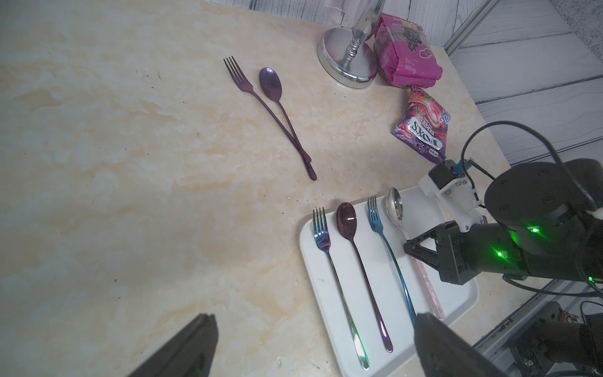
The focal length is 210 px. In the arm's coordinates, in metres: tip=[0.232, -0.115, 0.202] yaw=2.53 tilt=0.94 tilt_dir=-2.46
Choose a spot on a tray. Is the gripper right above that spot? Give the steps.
Tray: pixel (457, 303)
Spot straight below the gripper: (252, 301)
Offset right in the image ≈ 0.340 m
Offset up in the image ≈ -0.007 m
Image right, in the arm's axes = (cos(yaw), sin(yaw)) = (cos(2.53), sin(2.53)) = (-0.819, 0.574)
Image up, in the arm's axes = (-sin(yaw), cos(yaw)) = (-0.574, -0.819)
Move = offset right × image right + offset up × image up = 0.340 × (-0.819, 0.574) + (-0.007) × (-0.574, -0.819) = (-0.274, 0.201) m
Goal = tip + move = (0.232, -0.115) + (-0.274, 0.201) = (-0.042, 0.086) m
Distance to move = √((-0.274)² + 0.201²) = 0.340 m
Lined up (within 0.02 m)? 0.340 ≥ 0.02, so no
